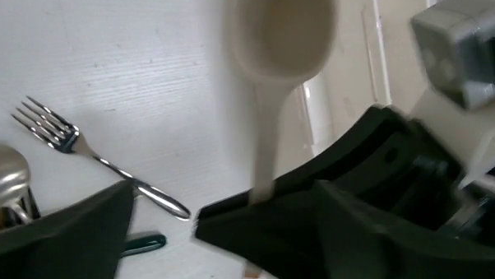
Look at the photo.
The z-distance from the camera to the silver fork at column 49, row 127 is 28.2 centimetres.
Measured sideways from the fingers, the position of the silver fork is 15.7 centimetres left.
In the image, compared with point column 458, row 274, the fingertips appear higher.
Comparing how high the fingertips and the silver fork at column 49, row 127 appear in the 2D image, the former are lower.
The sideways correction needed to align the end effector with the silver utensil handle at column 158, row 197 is 7.3 centimetres left.
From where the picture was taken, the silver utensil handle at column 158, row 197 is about 33.6 centimetres away.
